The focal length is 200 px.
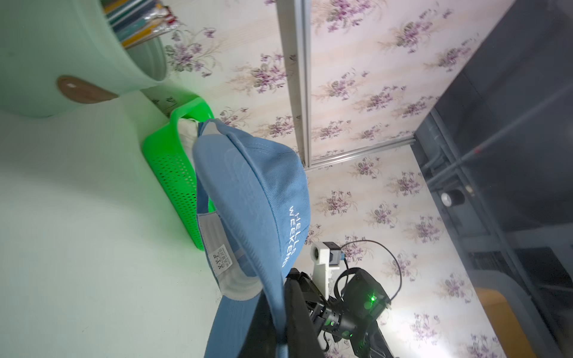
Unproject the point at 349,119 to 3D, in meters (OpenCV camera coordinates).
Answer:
(0.266, -0.216, 0.809)

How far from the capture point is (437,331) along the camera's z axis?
81.6cm

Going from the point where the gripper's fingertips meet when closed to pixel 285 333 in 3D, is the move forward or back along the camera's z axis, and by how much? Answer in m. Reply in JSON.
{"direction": "back", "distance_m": 0.028}

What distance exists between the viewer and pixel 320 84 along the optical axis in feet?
2.023

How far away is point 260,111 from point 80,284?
1.816ft

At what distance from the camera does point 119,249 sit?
0.311 m

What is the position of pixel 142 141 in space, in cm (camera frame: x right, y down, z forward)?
(-28.8, -6.7, 41.2)

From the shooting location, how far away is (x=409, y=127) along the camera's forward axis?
38.08 inches

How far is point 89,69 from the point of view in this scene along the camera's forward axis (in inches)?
7.74

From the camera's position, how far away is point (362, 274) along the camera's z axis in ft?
1.268

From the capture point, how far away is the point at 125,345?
28.8cm

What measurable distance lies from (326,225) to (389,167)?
0.435 meters

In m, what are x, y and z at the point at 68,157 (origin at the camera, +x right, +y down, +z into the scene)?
(-0.286, -0.024, 0.267)

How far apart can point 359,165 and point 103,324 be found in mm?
1045

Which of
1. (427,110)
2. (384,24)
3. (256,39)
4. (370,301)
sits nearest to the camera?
(370,301)

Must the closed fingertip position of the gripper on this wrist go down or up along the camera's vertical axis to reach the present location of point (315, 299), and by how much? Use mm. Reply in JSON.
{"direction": "down", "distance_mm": 138}

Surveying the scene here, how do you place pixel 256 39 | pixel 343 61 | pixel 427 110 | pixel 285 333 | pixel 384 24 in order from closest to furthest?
pixel 285 333 → pixel 256 39 → pixel 384 24 → pixel 343 61 → pixel 427 110

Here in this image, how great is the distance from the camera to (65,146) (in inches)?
10.52

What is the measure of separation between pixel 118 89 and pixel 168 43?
0.251m

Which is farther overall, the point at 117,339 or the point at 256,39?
the point at 256,39

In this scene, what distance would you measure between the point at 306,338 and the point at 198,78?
56.3 cm

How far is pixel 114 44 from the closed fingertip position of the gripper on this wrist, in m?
0.244

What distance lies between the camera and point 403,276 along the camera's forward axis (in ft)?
2.915

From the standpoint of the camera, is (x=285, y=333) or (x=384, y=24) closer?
(x=285, y=333)

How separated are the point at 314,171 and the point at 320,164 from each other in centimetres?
4.6

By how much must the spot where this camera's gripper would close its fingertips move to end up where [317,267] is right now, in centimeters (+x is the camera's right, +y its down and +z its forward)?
(6.4, 10.9, 28.2)

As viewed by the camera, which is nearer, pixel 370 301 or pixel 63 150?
pixel 63 150
